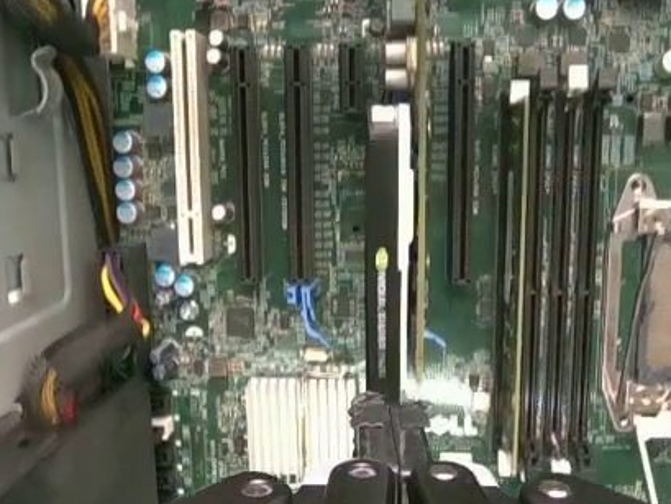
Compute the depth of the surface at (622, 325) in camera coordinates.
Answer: 0.249 m
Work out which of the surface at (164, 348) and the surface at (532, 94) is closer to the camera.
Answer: the surface at (532, 94)
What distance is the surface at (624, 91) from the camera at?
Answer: 0.236 m
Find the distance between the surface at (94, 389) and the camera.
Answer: 0.218 m
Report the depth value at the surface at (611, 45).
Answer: 0.233 m
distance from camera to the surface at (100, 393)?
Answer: 0.221 m
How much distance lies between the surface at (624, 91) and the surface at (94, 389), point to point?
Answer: 0.216 m
